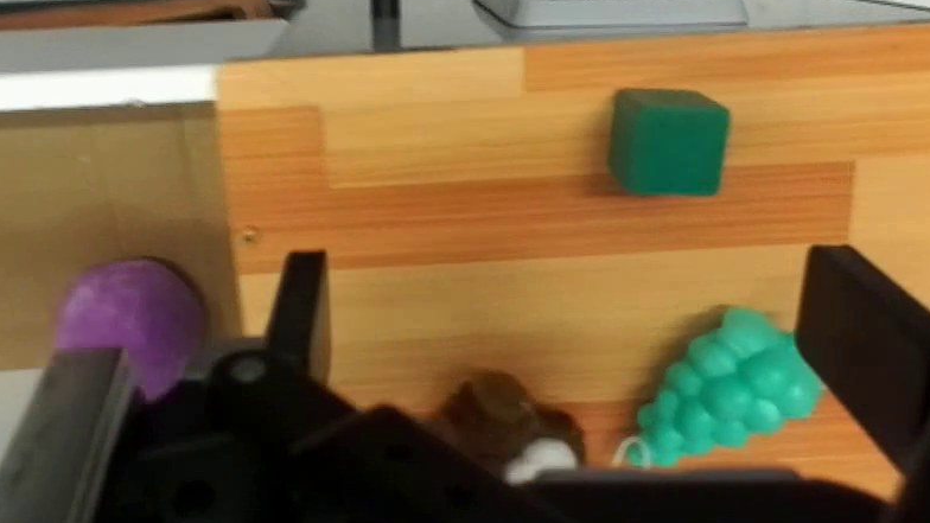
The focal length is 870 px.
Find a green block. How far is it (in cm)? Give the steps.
Position in the image: (669, 141)
Opposite edges: (609, 142), (727, 142)
Span in the image = 727 - 609 = 118 px
Actual span: about 3.9 cm
Distance = focal length * actual span / span in the image = 870 * 3.9 / 118 = 28.8 cm
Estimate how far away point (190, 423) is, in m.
0.11
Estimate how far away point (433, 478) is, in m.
0.09
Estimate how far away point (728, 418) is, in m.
0.31
